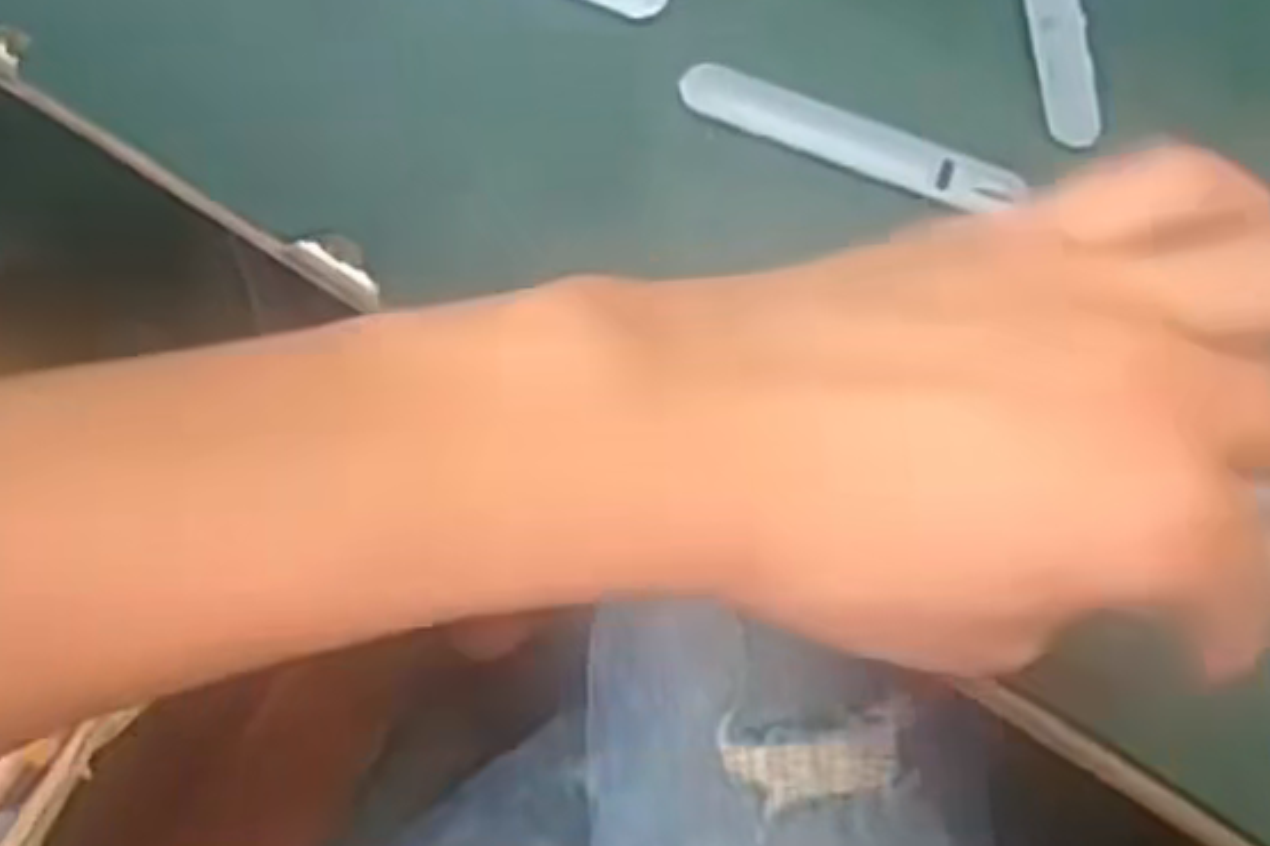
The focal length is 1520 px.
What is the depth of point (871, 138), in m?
0.406
